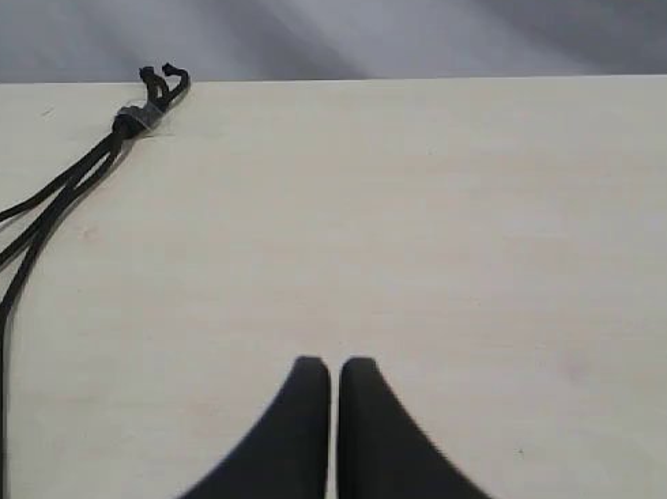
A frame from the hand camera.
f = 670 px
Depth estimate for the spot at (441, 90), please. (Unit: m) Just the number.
0.625
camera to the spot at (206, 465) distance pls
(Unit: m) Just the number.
0.317
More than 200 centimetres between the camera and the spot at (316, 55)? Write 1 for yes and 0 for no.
0
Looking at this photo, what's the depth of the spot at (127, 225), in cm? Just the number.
48.6
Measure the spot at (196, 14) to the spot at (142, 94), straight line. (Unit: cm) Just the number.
30.7
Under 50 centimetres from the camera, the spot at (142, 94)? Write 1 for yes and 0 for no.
0
